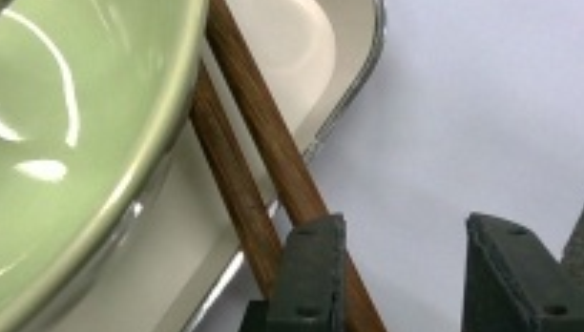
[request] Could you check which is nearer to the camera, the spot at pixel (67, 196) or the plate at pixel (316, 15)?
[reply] The spot at pixel (67, 196).
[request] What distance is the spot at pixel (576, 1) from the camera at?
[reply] 6.6in.
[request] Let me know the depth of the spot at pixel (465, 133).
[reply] 5.9in.
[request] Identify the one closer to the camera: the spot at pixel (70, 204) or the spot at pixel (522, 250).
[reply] The spot at pixel (522, 250).
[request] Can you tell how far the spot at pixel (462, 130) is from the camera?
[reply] 6.0in.
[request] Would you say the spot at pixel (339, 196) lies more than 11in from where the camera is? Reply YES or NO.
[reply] NO.
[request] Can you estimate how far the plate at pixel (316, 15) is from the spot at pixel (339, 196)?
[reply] 1.8in.
